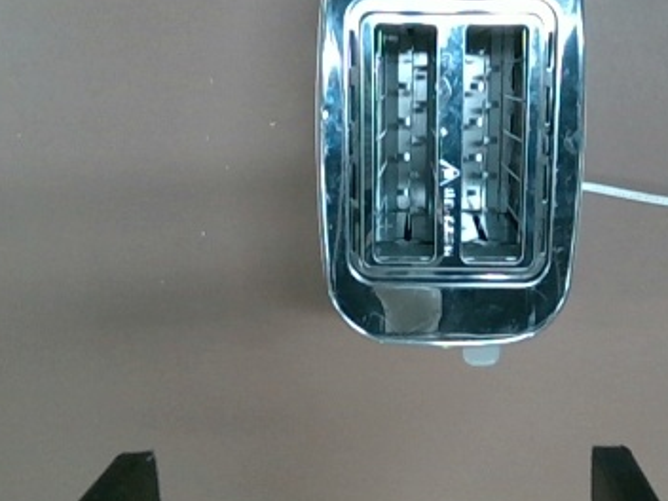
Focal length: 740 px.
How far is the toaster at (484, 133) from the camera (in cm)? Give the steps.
True size ≈ 15.4 cm
Edges: (317, 133), (581, 133)
Size in the image = 581 - 317 = 264 px
Depth = focal length * true size / size in the image = 740 * 15.4 / 264 = 43.2 cm
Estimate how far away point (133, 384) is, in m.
0.65
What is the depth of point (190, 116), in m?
0.61
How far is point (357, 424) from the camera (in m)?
0.65
